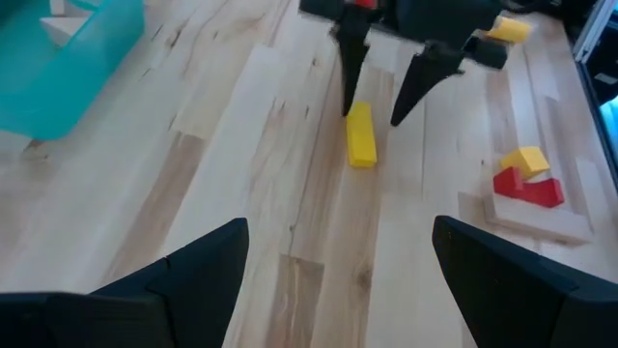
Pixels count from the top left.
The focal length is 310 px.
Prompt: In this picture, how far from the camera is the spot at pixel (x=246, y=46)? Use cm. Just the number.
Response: 36.1

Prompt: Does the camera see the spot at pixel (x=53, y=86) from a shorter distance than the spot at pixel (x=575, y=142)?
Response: Yes.

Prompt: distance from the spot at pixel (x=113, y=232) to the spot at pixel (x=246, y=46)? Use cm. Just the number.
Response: 24.1

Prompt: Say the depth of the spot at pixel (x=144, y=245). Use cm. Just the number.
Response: 24.0

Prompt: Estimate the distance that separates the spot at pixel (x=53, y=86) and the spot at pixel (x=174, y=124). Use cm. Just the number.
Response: 9.1

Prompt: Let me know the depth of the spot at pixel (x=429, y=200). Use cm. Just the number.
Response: 32.5

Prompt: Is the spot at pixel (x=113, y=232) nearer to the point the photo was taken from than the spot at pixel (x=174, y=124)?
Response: Yes.

